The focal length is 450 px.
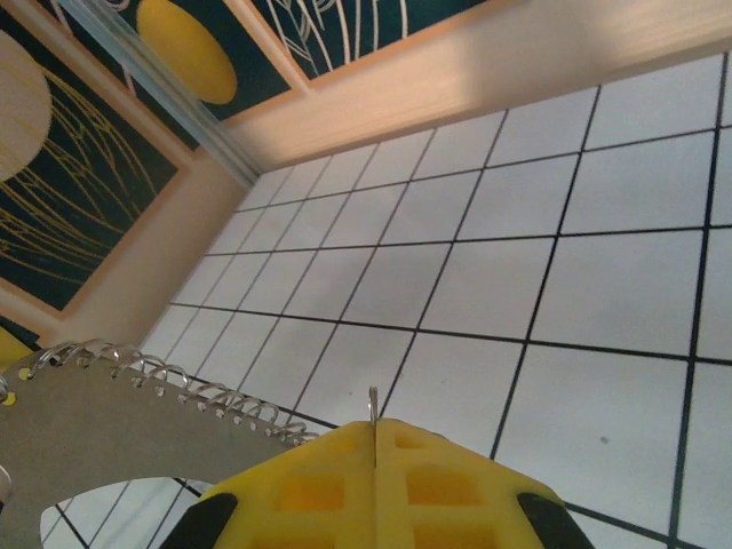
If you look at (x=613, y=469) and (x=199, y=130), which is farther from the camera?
(x=199, y=130)

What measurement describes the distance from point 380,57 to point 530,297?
384mm

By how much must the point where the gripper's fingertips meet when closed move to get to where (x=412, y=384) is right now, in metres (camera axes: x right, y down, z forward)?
(0.035, 0.051, 0.271)

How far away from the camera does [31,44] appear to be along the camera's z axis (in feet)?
2.15

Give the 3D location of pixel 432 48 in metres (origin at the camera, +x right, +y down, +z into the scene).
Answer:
(0.079, -0.272, 0.529)

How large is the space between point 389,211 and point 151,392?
1.362 feet

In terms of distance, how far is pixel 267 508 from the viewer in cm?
6.1

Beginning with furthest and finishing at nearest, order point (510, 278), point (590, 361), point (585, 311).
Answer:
point (510, 278) > point (585, 311) > point (590, 361)

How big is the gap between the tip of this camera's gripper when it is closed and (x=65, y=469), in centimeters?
10.7

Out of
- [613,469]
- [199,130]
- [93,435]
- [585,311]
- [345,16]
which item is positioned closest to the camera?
[93,435]

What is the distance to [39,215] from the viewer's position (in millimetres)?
662

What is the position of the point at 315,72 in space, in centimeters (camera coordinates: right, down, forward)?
(-7.1, -29.2, 63.6)

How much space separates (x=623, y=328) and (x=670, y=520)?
114 mm

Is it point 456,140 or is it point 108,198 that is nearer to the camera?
point 456,140

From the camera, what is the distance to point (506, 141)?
488mm

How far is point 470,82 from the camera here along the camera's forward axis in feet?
1.78

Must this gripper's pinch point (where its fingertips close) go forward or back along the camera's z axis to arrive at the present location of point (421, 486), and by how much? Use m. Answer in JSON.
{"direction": "back", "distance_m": 0.023}

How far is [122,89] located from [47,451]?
30.49 inches

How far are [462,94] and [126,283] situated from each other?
59.6 centimetres

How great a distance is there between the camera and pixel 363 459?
0.240ft

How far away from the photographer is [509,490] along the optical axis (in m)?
0.06

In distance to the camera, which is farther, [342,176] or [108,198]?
[108,198]

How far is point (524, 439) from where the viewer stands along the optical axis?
11.28 inches

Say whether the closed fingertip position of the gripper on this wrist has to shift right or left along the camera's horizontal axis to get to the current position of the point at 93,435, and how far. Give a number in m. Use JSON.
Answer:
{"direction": "left", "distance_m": 0.089}

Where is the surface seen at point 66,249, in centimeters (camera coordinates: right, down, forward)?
(-45.7, -4.5, 68.5)

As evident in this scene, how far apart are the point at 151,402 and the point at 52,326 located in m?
0.65

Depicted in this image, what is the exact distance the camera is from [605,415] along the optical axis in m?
0.27
